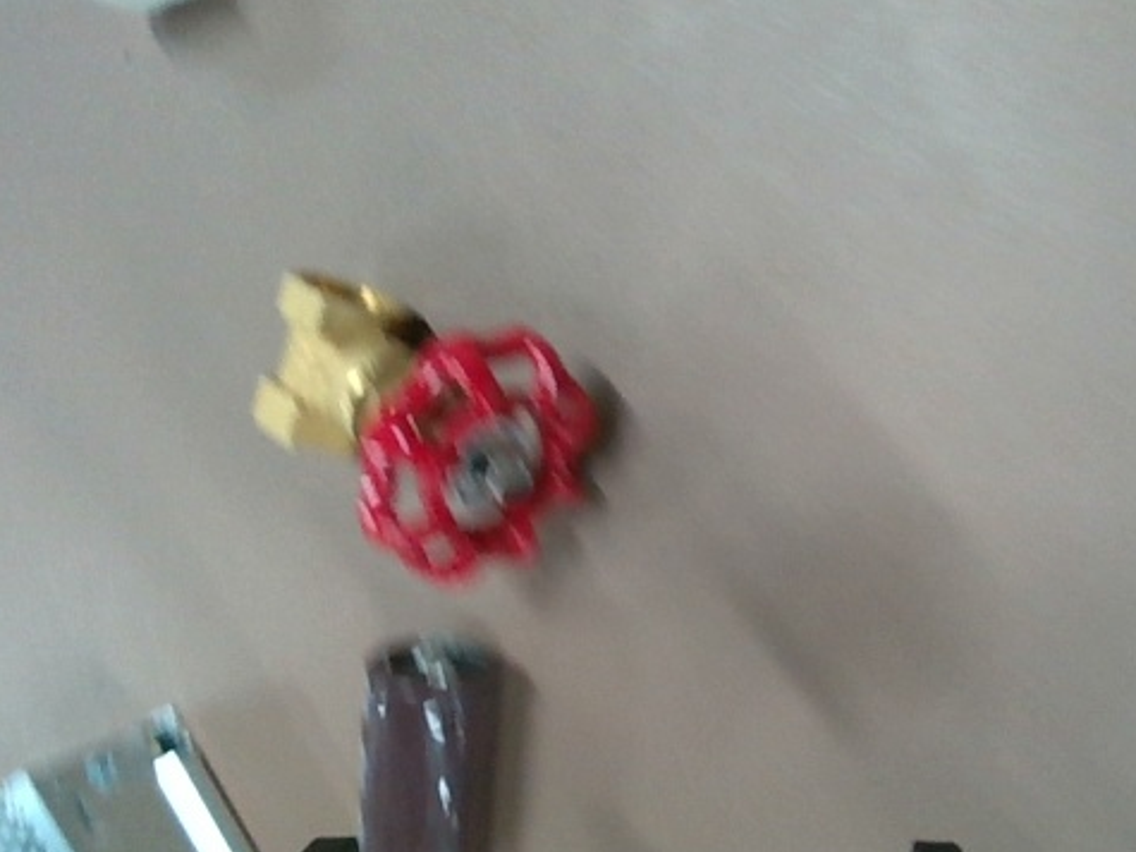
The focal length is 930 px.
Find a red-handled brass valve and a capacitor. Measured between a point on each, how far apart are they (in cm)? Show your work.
Red-handled brass valve: at (467, 448), depth: about 16.6 cm
Capacitor: at (426, 783), depth: about 20.3 cm
Gap across the image: about 7.2 cm
Depth gap = 20.3 - 16.6 = 3.7 cm
Distance = sqrt(gap across the image^2 + depth gap^2) = sqrt(7.2^2 + 3.7^2) = 8.1 cm
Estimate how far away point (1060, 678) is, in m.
0.176
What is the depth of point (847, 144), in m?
0.171
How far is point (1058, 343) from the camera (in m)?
0.165
